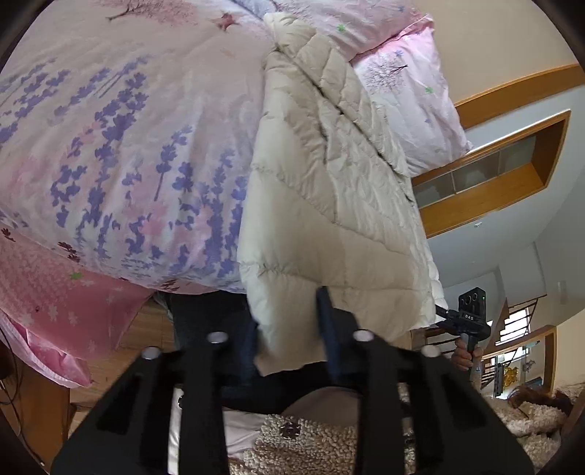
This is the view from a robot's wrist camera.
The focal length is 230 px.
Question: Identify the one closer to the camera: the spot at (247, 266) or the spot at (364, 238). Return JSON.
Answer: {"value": "spot at (247, 266)"}

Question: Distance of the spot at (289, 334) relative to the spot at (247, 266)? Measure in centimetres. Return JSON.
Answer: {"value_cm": 3.7}

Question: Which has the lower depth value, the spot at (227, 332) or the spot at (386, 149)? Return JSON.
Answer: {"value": "spot at (227, 332)"}

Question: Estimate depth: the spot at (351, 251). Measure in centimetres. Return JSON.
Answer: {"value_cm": 16.5}

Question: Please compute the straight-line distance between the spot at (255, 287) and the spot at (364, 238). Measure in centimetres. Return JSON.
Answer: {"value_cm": 12.6}

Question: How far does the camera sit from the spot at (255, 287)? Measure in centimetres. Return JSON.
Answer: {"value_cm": 9.3}

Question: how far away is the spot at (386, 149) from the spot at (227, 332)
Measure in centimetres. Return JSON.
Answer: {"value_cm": 42.4}

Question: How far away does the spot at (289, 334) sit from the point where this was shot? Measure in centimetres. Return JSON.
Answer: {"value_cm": 9.8}

